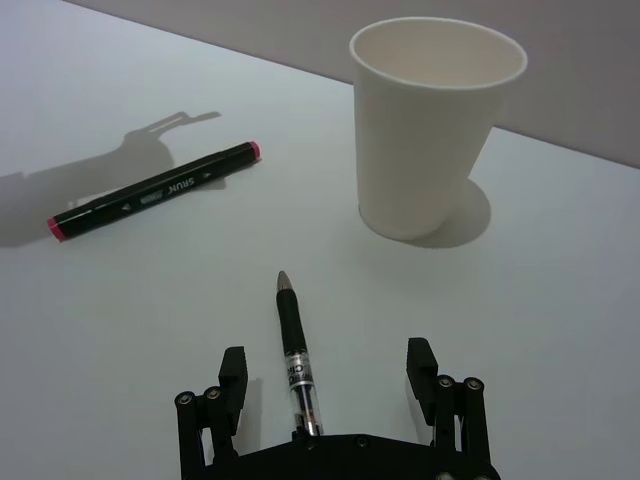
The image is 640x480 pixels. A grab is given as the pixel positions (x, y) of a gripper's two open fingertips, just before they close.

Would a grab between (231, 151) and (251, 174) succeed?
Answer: No

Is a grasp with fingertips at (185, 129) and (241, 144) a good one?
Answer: No

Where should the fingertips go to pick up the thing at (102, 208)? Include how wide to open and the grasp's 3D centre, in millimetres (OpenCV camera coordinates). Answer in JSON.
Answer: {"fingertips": [[166, 165], [204, 207]], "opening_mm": 61, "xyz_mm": [-102, -42, 299]}

